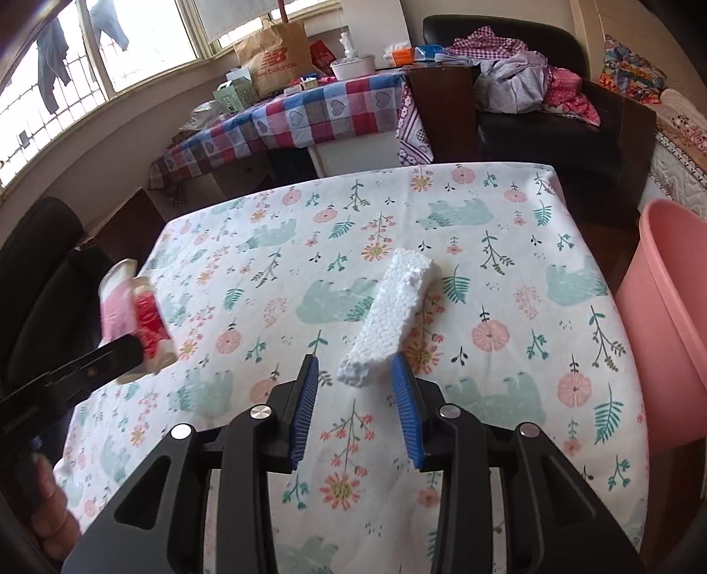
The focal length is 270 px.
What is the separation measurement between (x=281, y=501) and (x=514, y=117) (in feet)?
3.310

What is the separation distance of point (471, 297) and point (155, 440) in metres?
0.254

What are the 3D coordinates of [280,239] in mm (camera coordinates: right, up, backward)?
(-71, 50, -252)

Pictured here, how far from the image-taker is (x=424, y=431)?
0.073 meters

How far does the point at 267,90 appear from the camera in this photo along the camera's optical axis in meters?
0.975

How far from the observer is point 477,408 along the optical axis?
12.1 centimetres

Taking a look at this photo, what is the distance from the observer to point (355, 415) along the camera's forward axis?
5.35 inches

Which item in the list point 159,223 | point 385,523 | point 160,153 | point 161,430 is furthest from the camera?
point 160,153

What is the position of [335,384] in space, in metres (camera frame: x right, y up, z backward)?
(-0.011, -0.054, -0.150)

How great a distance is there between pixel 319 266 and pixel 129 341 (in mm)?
151

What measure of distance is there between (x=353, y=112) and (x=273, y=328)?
83.3 cm

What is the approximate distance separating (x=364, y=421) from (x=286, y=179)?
1639mm

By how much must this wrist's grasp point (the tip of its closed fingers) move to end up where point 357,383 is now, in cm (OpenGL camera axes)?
(0.0, -1.0, -0.3)

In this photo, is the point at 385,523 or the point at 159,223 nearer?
the point at 385,523

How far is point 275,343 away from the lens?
0.588 ft

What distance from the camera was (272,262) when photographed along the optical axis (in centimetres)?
23.4

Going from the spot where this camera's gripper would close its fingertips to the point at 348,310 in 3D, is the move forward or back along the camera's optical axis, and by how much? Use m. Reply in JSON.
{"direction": "forward", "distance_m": 0.053}

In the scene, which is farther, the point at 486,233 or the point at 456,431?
the point at 486,233

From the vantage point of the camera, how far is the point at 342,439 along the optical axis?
128 mm

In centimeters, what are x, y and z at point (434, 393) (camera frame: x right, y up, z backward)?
(2.9, -3.8, -9.3)

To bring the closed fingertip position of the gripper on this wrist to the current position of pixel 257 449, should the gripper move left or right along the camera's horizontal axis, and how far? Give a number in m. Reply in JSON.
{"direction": "left", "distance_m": 0.028}

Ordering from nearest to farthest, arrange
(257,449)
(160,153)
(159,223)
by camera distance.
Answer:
(257,449) < (159,223) < (160,153)

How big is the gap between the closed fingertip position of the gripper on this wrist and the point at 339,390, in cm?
2.9

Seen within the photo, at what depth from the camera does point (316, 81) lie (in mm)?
795

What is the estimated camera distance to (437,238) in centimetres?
20.3

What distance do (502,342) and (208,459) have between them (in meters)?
0.152

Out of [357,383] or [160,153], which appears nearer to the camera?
[357,383]
